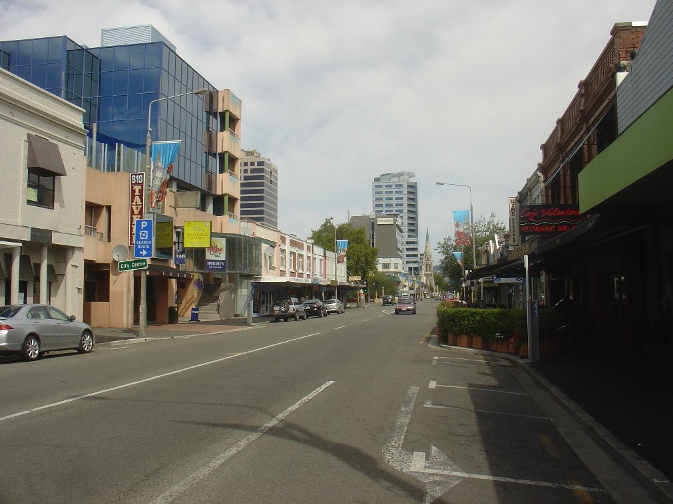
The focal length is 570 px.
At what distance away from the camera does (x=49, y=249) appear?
76.9 feet

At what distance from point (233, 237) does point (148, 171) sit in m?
13.6

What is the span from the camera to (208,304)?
132 ft

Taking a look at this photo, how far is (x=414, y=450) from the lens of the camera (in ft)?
21.5

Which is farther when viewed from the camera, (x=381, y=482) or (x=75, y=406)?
(x=75, y=406)

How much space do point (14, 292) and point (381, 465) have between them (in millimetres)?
18727

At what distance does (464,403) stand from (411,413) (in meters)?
1.47

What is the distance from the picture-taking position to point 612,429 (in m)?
7.49

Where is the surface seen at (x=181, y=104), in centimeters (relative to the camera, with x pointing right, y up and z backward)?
(-1114, 1064, -4100)

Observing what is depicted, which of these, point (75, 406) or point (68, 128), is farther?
point (68, 128)

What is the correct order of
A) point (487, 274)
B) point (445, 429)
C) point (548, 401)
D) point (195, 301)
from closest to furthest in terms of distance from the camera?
point (445, 429)
point (548, 401)
point (487, 274)
point (195, 301)

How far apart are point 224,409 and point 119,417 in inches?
56.9

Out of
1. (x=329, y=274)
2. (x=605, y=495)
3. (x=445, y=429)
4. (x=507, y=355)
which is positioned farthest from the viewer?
(x=329, y=274)

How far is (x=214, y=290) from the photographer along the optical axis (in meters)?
40.8

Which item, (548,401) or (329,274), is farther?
(329,274)

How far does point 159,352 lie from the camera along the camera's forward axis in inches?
701

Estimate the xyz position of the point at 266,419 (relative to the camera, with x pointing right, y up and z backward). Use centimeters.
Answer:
(-96, -231, -784)

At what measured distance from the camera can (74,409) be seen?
8.34 m

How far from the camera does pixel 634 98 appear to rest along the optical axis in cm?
1478

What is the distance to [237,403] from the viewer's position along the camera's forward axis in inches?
350

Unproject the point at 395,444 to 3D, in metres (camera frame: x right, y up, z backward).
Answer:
(0.70, -2.29, -6.78)

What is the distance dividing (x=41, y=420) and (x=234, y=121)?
138ft

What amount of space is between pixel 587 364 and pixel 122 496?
11894 mm
